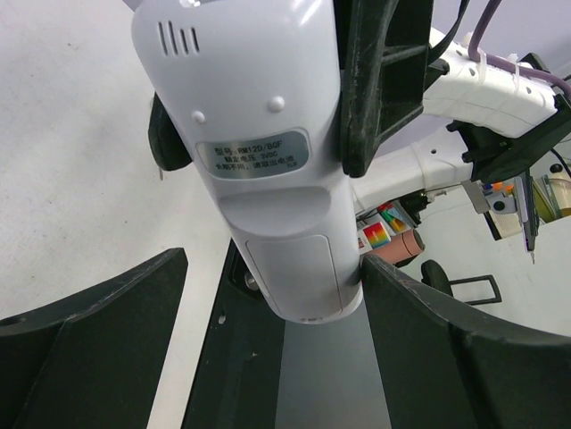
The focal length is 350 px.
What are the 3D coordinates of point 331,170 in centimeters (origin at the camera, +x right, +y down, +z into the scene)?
(1.3, -1.3, 9.4)

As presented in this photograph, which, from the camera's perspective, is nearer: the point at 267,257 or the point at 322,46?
the point at 322,46

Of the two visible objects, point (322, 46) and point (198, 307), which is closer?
point (322, 46)

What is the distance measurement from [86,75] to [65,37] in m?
0.06

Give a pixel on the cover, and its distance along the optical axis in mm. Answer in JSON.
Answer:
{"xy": [299, 269], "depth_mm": 118}

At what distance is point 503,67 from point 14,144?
470 mm

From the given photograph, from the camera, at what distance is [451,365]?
69 millimetres

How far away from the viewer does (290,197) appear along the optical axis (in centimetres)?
9.9

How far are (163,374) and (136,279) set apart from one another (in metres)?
0.31

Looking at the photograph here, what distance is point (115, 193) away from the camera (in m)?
0.41

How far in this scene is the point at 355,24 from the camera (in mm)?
91

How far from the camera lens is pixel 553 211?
2.29 m

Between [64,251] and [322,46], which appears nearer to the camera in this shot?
[322,46]

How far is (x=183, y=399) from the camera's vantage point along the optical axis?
1.217 feet

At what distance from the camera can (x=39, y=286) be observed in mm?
312

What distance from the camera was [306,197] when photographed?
0.325 feet

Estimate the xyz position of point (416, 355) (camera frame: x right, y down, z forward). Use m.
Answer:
(0.033, 0.034, 0.087)

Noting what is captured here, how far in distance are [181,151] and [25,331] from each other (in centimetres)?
5.6
